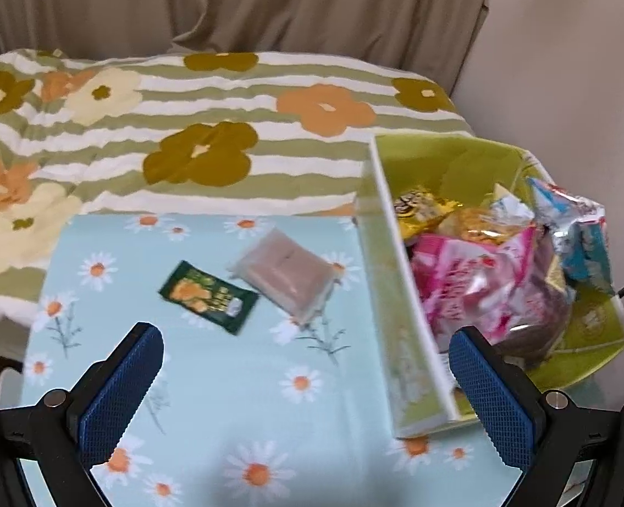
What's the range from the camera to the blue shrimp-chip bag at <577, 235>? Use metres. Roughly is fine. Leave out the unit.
0.27
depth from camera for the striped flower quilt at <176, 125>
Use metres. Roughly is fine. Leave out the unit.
0.82
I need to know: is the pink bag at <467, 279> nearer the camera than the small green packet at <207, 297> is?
yes
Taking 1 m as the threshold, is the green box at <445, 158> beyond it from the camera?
no
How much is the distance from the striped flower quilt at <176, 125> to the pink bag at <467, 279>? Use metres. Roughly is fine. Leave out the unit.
0.84
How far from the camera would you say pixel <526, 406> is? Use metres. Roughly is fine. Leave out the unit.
0.07
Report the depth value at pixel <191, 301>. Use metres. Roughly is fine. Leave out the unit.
0.35
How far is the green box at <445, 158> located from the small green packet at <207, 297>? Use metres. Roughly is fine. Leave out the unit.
0.35
